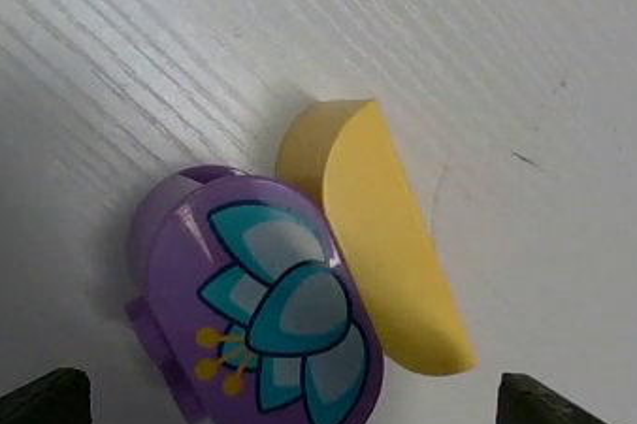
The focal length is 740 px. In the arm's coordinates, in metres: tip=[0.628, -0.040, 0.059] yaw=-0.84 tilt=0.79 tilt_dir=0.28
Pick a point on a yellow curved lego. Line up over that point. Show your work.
Yellow curved lego: pixel (340, 157)
Going straight down, the gripper lands at: (285, 385)
Offset right in the picture ≈ 0.012 m
Offset up in the picture ≈ 0.046 m
Picture right, in the arm's axes = (cos(yaw), sin(yaw)) = (cos(-0.84), sin(-0.84)) = (0.667, -0.745)
Picture up, in the arm's axes = (-sin(yaw), cos(yaw)) = (0.745, 0.667)
Move = offset right × picture right + offset up × picture up = 0.012 × (0.667, -0.745) + 0.046 × (0.745, 0.667) = (0.042, 0.022) m
New position = tip + move = (0.628, -0.040) + (0.042, 0.022) = (0.670, -0.018) m
Length of the move = √(0.042² + 0.022²) = 0.047 m
Lined up already (within 0.02 m)? 0.047 ≥ 0.02, so no
